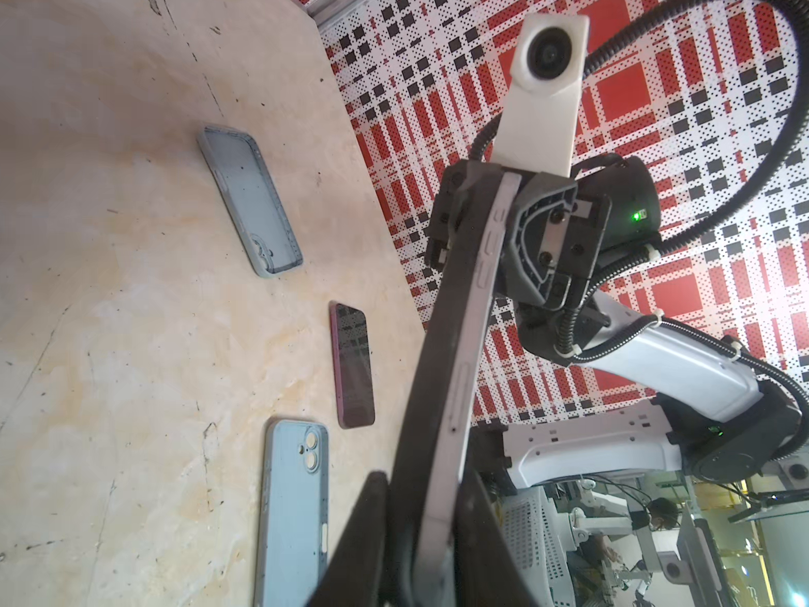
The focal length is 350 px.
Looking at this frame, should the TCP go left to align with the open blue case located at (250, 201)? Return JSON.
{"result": true}
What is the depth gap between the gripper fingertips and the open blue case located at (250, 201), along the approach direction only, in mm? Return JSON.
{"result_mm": 315}
